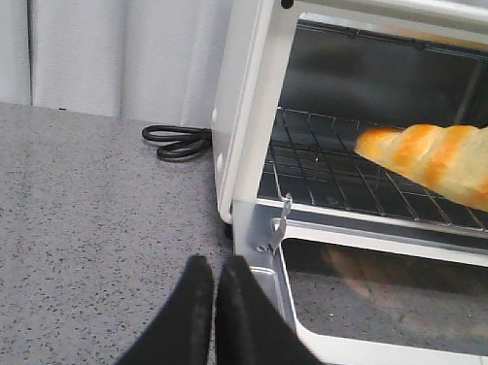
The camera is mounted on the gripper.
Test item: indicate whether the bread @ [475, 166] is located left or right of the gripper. right
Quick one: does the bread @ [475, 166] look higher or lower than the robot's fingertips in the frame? higher
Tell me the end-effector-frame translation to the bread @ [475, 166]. right 17.6 cm, down 5.0 cm, forward 20.2 cm
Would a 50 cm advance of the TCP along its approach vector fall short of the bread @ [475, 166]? no
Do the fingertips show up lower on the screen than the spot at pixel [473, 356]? no
